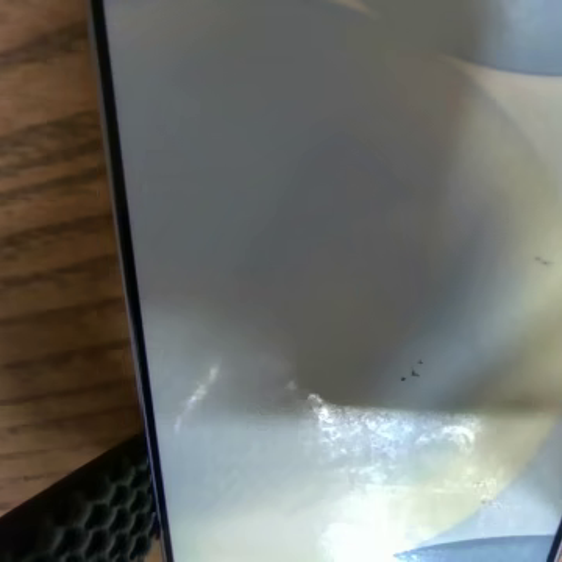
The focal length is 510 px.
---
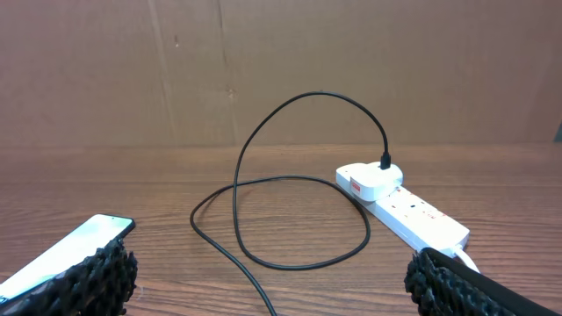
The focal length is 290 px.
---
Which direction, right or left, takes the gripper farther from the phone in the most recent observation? Right
